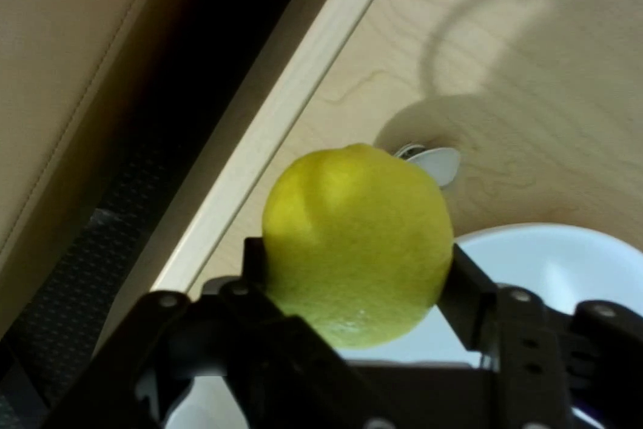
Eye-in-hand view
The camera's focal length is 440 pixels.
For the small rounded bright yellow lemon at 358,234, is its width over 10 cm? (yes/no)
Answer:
No
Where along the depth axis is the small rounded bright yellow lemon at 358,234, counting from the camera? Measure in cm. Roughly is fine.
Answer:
14 cm
